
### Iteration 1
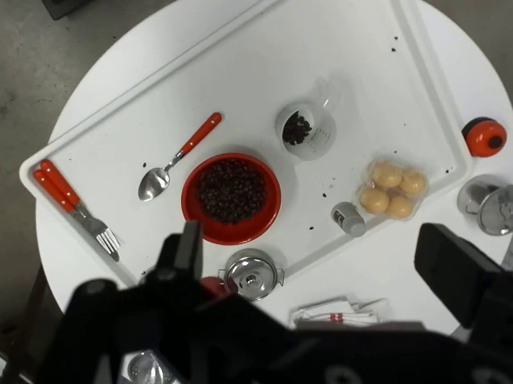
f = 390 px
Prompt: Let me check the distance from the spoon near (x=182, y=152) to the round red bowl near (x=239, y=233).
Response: Roughly 175 mm.

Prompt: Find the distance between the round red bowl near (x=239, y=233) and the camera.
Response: Roughly 700 mm.

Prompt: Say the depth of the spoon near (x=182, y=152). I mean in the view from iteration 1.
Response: Roughly 655 mm.

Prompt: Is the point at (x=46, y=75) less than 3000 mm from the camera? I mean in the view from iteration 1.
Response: Yes.


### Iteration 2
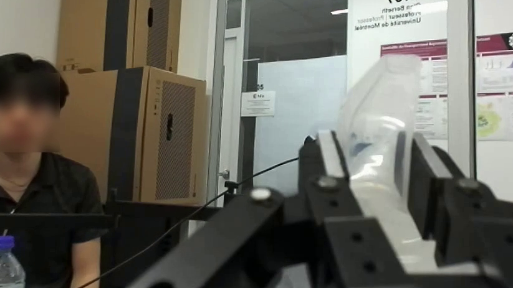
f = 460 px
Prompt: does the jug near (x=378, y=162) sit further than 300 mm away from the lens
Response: No.

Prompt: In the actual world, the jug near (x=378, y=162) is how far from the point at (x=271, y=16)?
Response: Roughly 3136 mm.

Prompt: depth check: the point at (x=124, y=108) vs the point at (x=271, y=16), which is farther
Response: The point at (x=271, y=16).

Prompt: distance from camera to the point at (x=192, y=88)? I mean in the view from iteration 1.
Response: Roughly 622 mm.

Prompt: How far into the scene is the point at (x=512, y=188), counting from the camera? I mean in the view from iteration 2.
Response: Roughly 2243 mm.

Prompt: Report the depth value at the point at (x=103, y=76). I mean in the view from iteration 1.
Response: Roughly 596 mm.

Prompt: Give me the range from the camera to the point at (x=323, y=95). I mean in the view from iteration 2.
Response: Roughly 3062 mm.

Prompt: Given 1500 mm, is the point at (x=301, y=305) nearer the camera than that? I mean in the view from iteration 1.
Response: Yes.

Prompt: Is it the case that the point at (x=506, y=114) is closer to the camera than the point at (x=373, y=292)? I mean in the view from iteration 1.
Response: Yes.

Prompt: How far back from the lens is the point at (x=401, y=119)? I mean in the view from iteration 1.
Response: Roughly 698 mm.

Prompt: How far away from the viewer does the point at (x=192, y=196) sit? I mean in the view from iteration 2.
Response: Roughly 2806 mm.

